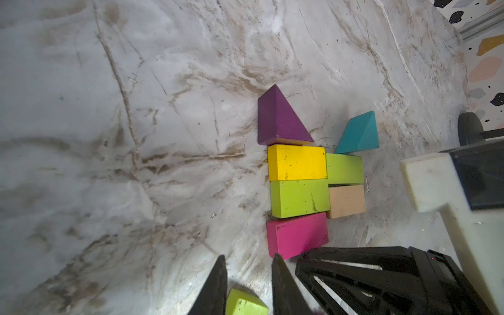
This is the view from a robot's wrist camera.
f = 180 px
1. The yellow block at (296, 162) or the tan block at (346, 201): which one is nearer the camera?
yellow block
